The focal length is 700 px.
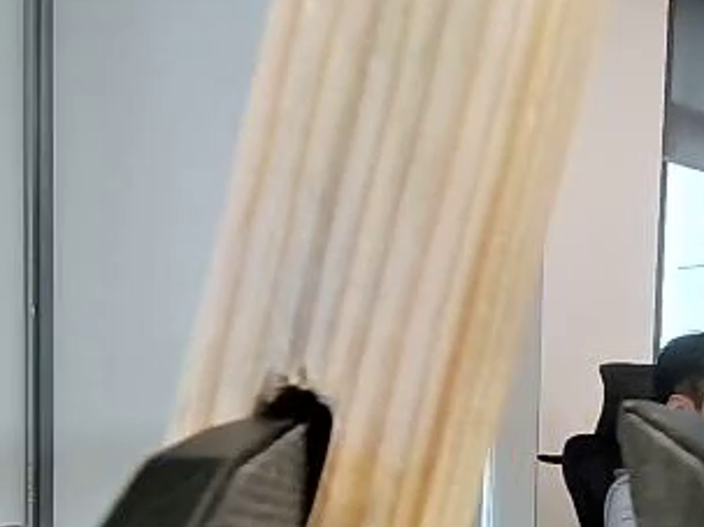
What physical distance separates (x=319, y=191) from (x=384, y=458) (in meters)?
0.035

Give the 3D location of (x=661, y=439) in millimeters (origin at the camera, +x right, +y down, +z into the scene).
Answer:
(37, 21, 79)

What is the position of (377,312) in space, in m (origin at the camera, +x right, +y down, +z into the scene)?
(0.003, 0.006, 0.085)

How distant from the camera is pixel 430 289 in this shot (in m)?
0.085

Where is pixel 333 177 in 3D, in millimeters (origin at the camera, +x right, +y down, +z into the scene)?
(-2, -11, 93)

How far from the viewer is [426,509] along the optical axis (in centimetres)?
8.5

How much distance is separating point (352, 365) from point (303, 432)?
12mm

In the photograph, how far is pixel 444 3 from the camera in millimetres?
94

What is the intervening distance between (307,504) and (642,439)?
0.044 metres

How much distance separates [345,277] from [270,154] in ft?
0.074

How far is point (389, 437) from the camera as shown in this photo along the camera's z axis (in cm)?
8.3

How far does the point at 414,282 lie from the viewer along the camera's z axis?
85 mm

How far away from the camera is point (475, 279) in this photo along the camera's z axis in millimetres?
85

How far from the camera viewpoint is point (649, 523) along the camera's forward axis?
3.15 inches

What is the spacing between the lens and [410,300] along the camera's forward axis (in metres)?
0.085

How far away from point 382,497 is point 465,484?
0.011 metres

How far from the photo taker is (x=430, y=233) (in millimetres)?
86
